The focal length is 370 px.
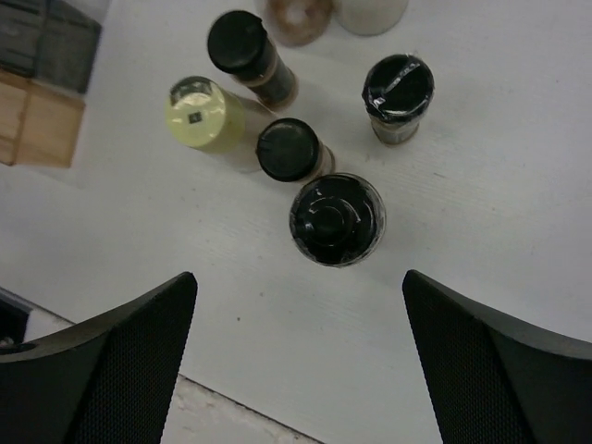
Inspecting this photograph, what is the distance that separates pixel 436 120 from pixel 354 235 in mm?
189

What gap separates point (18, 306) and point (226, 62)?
1.228 feet

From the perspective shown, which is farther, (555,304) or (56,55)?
(56,55)

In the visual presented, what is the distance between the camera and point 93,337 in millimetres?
82

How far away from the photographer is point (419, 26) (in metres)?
0.303

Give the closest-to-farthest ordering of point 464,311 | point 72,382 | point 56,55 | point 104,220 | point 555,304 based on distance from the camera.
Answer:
point 72,382 < point 464,311 < point 555,304 < point 56,55 < point 104,220

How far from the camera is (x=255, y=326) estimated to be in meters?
0.352

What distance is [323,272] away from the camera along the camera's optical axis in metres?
0.335

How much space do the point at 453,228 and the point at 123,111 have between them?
33.9 cm

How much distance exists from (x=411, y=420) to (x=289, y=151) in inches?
10.39

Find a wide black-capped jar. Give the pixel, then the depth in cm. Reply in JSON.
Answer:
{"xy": [337, 218], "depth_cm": 16.3}

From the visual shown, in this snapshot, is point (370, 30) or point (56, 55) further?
point (56, 55)

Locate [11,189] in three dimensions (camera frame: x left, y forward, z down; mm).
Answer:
(329, 404, -44)

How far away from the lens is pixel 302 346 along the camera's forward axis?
13.52 inches

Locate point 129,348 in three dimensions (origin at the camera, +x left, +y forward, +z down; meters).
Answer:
(0.044, 0.092, 0.031)

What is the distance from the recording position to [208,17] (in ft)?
1.121

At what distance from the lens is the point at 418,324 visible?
130mm

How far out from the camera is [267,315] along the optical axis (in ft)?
1.145

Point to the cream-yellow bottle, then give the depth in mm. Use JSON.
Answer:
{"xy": [198, 112], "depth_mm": 238}
